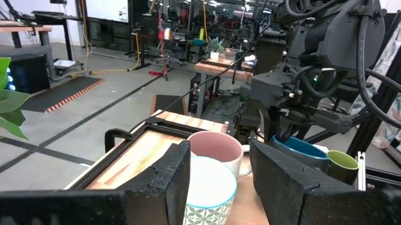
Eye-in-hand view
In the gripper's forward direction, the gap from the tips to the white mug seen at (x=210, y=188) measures 9.3 cm.
